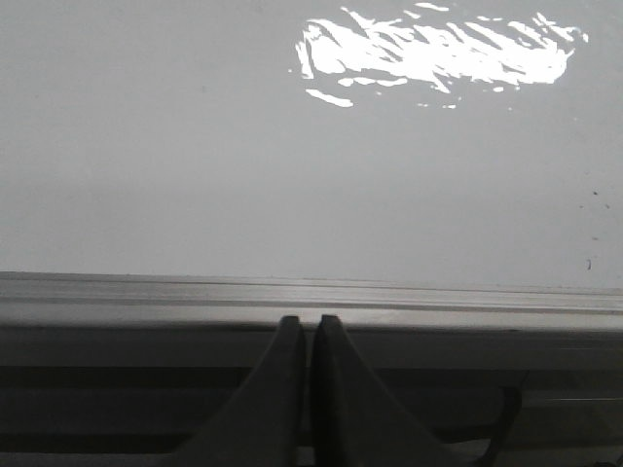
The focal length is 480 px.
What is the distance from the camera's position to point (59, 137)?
0.180m

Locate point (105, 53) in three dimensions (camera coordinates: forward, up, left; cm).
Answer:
(18.5, 6.2, 7.9)

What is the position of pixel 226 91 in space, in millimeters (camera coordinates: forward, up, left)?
(186, 47, 33)

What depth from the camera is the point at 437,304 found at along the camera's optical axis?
0.603ft

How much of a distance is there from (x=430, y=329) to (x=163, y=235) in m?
0.105

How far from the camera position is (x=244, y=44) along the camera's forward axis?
0.187m

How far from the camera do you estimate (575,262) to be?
193 mm

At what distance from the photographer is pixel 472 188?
193 millimetres

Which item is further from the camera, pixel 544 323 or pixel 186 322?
pixel 544 323

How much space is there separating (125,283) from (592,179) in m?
0.186

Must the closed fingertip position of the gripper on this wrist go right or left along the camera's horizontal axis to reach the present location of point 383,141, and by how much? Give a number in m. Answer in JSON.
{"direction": "right", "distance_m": 0.029}

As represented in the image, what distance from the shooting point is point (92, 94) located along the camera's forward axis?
0.184 meters

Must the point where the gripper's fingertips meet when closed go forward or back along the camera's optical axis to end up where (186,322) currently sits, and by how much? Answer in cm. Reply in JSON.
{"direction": "forward", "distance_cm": 3.9}

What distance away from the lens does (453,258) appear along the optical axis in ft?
0.617

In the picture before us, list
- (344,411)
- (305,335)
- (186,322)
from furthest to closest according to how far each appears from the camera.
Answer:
1. (186,322)
2. (305,335)
3. (344,411)

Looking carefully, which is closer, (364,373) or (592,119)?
(364,373)

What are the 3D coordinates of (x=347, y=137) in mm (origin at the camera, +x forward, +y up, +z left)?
(189, 30, -14)

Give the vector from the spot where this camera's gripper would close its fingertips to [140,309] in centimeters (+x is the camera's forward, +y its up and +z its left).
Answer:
(3.9, 0.2, 5.5)

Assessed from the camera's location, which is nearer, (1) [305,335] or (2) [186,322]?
(1) [305,335]

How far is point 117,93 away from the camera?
0.184m

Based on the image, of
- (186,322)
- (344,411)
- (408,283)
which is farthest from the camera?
(408,283)

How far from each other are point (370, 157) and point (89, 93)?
0.110 metres

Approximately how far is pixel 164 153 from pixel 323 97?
6.5 cm

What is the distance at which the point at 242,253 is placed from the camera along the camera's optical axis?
17.9 centimetres

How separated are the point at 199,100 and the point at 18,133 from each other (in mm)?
67

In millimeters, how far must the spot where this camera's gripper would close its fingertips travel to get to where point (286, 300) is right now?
57

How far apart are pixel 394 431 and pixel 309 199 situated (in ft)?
0.399
